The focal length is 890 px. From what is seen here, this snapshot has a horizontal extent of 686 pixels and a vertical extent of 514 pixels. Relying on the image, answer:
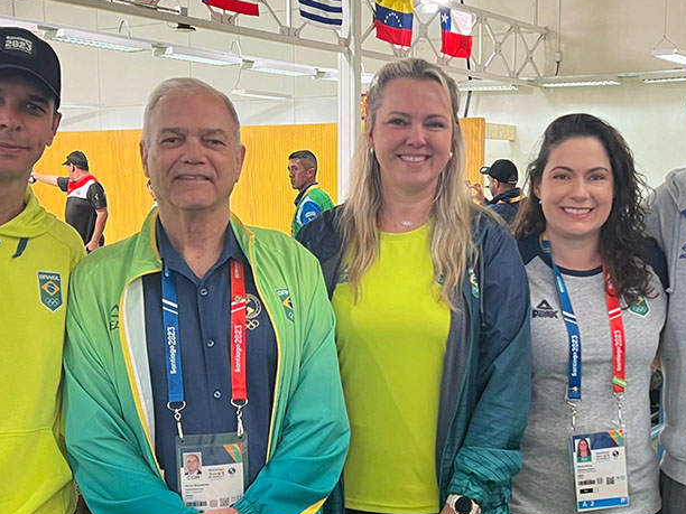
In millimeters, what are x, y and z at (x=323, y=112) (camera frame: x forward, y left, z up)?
(14708, 330, 2385)

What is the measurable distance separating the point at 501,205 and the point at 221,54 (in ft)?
16.6

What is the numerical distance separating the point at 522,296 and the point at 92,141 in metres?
13.3

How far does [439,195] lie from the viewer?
1.92 m

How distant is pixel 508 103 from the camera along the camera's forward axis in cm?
1561

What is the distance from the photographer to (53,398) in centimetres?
159

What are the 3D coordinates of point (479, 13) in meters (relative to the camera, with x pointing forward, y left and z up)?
(13.06, -1.97, 3.53)

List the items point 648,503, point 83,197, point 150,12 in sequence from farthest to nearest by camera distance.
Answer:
1. point 83,197
2. point 150,12
3. point 648,503

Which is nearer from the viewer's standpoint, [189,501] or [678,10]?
[189,501]

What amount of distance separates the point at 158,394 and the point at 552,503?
90 cm

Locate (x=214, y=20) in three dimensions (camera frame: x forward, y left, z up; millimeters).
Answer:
(7226, 1046, 1920)

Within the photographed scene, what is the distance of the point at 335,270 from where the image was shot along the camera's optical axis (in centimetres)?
189

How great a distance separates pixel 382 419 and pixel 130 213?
12758mm

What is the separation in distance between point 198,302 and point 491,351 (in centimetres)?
61

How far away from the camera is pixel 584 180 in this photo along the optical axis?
77.1 inches

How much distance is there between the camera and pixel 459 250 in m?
1.82

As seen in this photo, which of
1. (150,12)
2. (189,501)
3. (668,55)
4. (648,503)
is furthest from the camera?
(668,55)

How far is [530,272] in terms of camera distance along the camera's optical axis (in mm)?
2006

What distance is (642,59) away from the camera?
47.1 feet

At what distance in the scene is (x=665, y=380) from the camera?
2058 millimetres

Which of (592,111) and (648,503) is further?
(592,111)

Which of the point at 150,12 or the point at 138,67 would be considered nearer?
the point at 150,12

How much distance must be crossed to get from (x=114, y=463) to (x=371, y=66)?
15835mm
